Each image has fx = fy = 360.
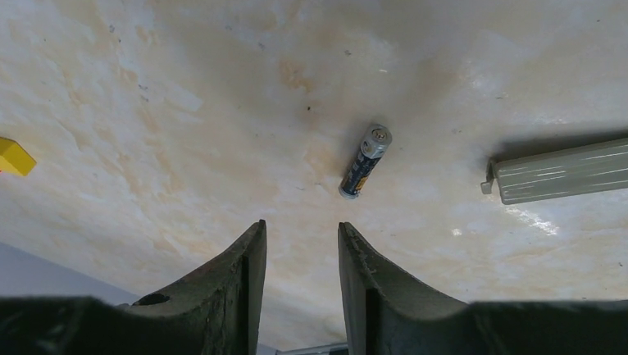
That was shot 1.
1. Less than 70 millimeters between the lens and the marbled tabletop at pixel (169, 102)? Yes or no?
No.
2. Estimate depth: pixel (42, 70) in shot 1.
167 millimeters.
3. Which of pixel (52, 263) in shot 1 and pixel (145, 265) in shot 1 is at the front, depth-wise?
Pixel (145, 265) in shot 1.
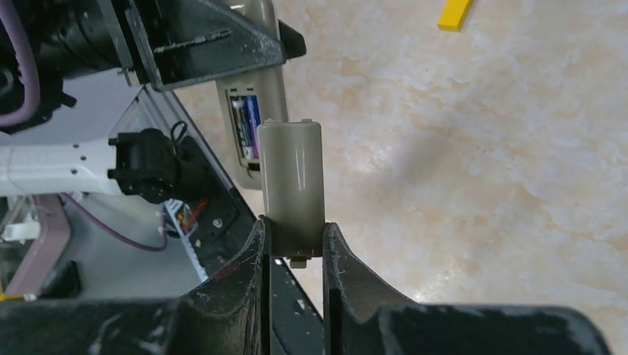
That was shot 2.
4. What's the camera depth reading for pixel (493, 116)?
378 millimeters.
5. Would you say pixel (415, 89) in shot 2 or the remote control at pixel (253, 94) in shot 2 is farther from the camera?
Pixel (415, 89) in shot 2.
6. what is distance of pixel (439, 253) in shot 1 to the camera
201 millimeters.
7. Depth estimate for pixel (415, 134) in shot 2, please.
418 millimeters.
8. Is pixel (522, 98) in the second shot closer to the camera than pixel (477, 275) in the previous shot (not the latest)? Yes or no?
No.
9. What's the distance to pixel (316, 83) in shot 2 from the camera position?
510 millimeters.
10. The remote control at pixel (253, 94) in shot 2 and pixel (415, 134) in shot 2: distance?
246 millimeters.
